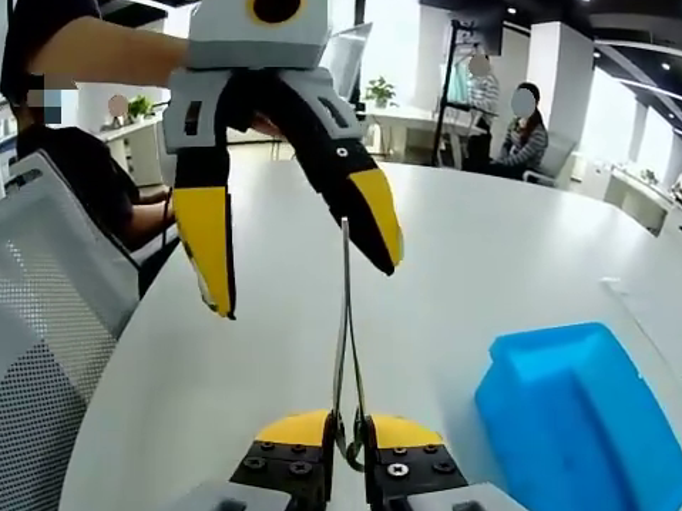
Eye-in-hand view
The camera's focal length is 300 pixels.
When you look at this picture and think about how far things are from the camera, which would you say is nearer, pixel (454, 121) or pixel (247, 217)? pixel (247, 217)
What depth does the camera see pixel (321, 353) at (cm)? Number only. 21.0
Report the depth value at pixel (333, 143). (in cm) Number only. 13.8
